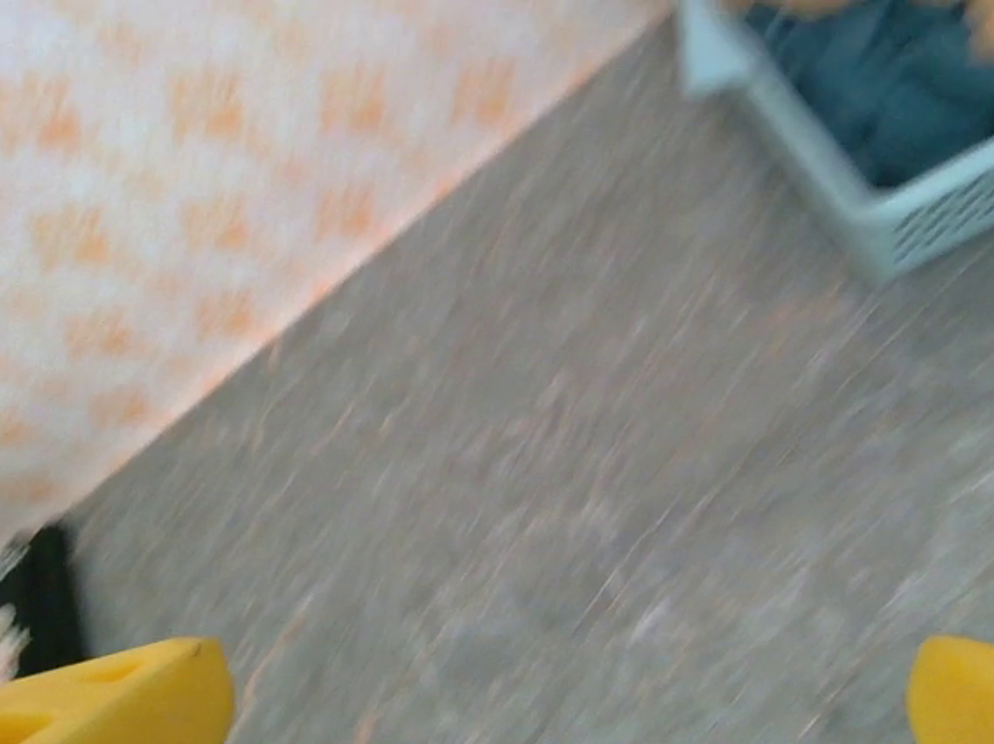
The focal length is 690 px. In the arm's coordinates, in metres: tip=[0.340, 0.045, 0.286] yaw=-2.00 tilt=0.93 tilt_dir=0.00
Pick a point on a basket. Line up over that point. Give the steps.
Basket: pixel (944, 210)
Where the gripper would land: (848, 670)
Offset right in the image ≈ 0.075 m
Offset up in the image ≈ 0.196 m
Image right, in the arm's axes = (cos(yaw), sin(yaw)) = (cos(-2.00), sin(-2.00)) = (-0.416, -0.909)
Image up, in the arm's axes = (-sin(yaw), cos(yaw)) = (0.909, -0.416)
Move = offset right · image right + offset up · image up = 0.075 · (-0.416, -0.909) + 0.196 · (0.909, -0.416) = (0.147, -0.150) m
New position = tip + move = (0.340, 0.045) + (0.147, -0.150) = (0.487, -0.105) m
Length of the move = √(0.147² + (-0.150)²) = 0.210 m
Lined up to begin with (within 0.02 m)? 0.210 ≥ 0.02, so no
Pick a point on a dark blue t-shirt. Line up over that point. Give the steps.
Dark blue t-shirt: pixel (909, 88)
Where the gripper would land: (848, 670)
Offset right in the image ≈ 0.072 m
Offset up in the image ≈ 0.252 m
Image right, in the arm's axes = (cos(yaw), sin(yaw)) = (cos(-2.00), sin(-2.00)) = (-0.416, -0.909)
Image up, in the arm's axes = (-sin(yaw), cos(yaw)) = (0.909, -0.416)
Move = offset right · image right + offset up · image up = 0.072 · (-0.416, -0.909) + 0.252 · (0.909, -0.416) = (0.199, -0.170) m
New position = tip + move = (0.340, 0.045) + (0.199, -0.170) = (0.539, -0.125) m
Length of the move = √(0.199² + (-0.170)²) = 0.262 m
Lined up to begin with (within 0.02 m)? 0.262 ≥ 0.02, so no
